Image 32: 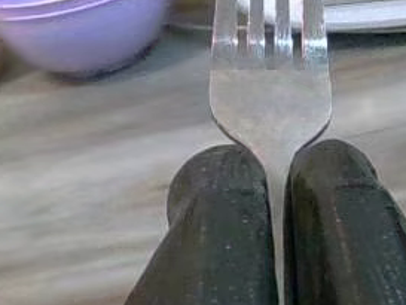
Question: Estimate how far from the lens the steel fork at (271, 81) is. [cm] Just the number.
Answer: 11.7

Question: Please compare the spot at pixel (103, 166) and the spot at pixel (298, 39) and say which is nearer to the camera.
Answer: spot at pixel (298, 39)

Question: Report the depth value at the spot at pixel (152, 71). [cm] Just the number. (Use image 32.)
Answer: 45.5

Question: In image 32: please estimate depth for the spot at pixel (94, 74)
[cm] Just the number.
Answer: 46.7

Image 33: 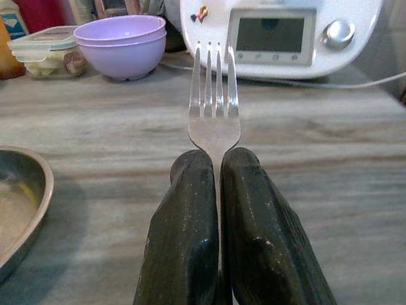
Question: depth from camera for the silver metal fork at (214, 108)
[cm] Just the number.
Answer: 12.7

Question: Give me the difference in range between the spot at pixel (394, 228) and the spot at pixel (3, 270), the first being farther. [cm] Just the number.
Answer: 4.3

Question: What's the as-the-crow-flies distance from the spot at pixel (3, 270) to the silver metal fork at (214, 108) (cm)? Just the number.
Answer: 13.9

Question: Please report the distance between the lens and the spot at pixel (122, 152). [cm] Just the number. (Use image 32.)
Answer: 36.6

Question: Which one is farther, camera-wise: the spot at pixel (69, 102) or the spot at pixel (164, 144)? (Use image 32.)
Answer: spot at pixel (69, 102)

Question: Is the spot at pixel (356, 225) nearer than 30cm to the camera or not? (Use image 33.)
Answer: Yes

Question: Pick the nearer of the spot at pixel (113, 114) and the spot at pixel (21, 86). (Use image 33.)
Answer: spot at pixel (113, 114)

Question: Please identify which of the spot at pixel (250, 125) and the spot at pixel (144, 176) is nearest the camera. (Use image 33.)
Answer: spot at pixel (144, 176)

